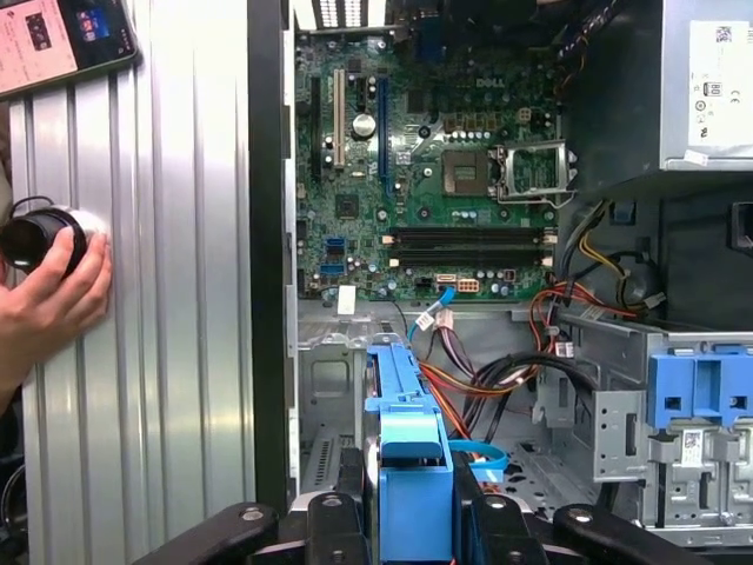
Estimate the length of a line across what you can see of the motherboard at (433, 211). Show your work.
Actual span ≈ 21.6 cm
Endpoints: (433, 61), (433, 296)
Span in pixels = 296 - 61 = 235 px
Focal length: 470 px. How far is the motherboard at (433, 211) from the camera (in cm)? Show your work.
Depth = focal length × actual span / span in pixels = 470 × 21.6 / 235 = 43.2 cm
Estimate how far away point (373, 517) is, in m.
0.129
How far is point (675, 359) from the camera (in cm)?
29.0
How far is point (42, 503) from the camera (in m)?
0.451
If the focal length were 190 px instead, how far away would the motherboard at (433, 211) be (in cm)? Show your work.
Depth = focal length × actual span / span in pixels = 190 × 21.6 / 235 = 17.5 cm
